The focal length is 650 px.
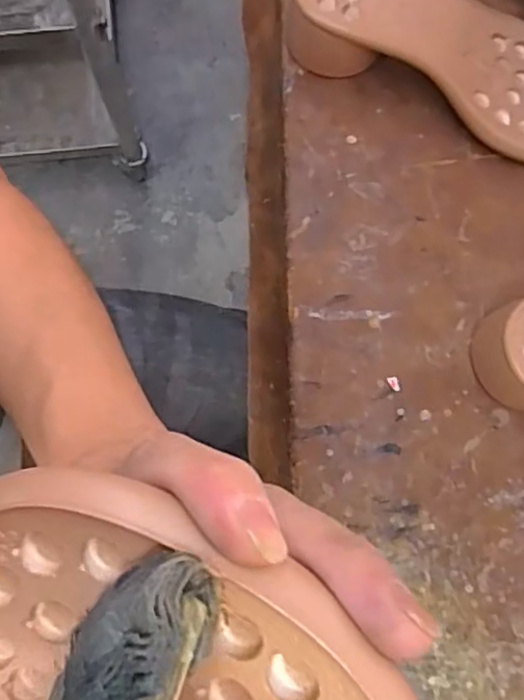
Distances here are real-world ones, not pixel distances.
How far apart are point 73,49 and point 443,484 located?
0.869m

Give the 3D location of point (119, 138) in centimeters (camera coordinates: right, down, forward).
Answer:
(-21.4, -31.7, 94.8)

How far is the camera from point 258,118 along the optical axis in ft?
1.638

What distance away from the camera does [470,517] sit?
15.17 inches

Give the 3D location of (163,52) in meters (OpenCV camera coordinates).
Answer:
(-0.179, -0.544, 1.151)

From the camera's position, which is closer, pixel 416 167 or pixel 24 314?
pixel 24 314

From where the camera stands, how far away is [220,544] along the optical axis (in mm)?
136

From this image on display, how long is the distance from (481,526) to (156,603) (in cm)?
30.1

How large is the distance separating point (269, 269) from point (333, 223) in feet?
0.267

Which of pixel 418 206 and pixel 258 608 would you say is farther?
pixel 418 206

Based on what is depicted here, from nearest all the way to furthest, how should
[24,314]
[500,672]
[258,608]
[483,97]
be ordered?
[258,608] < [24,314] < [500,672] < [483,97]

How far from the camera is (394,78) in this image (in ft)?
1.376

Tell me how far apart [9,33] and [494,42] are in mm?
518

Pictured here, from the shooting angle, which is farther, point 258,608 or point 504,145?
point 504,145

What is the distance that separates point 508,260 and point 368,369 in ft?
0.375

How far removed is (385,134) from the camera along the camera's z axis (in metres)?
0.417

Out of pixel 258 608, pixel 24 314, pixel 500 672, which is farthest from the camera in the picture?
pixel 500 672

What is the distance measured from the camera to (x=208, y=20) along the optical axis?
46.21 inches

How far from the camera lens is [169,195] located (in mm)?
1125

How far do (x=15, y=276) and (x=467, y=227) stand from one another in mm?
273

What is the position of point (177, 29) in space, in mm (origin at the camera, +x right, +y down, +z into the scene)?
(-156, -592, 1162)

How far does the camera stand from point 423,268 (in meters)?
0.406

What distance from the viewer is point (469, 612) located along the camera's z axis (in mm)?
377
